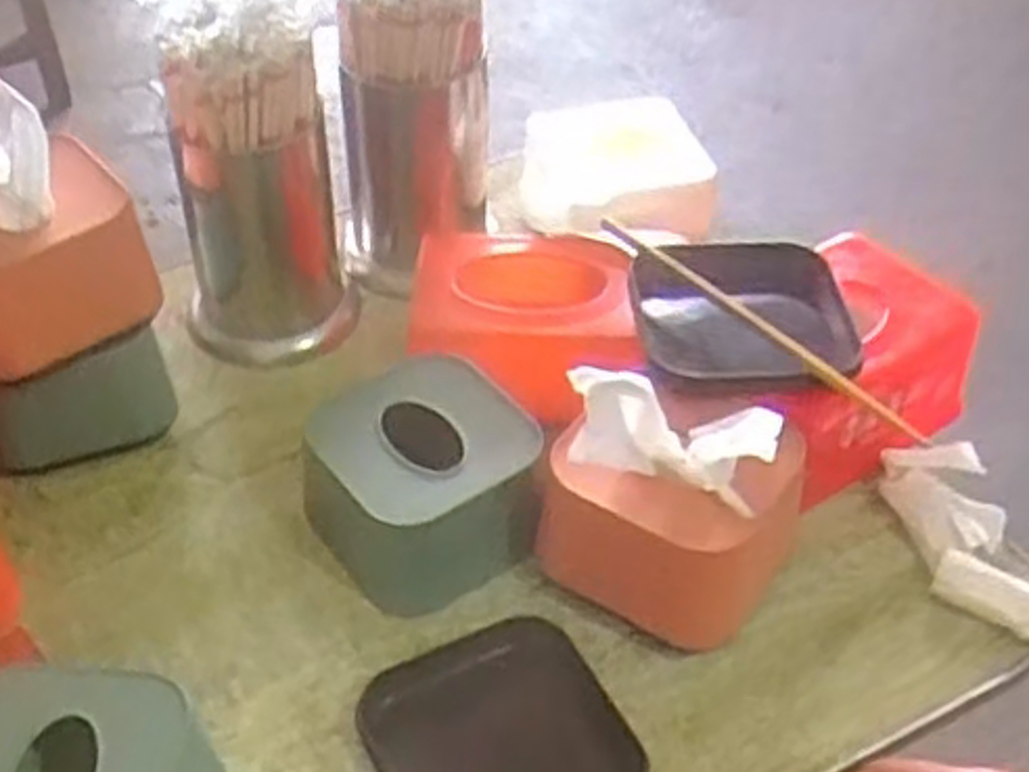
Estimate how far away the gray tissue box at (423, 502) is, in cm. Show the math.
Opposite edges: (421, 355), (421, 615)
True size ≈ 14.6 cm
Apparent size = 615 − 355 = 260 px
Focal length ≈ 1240 px
Depth = focal length × true size ÷ apparent size = 1240 × 14.6 ÷ 260 = 69.6 cm
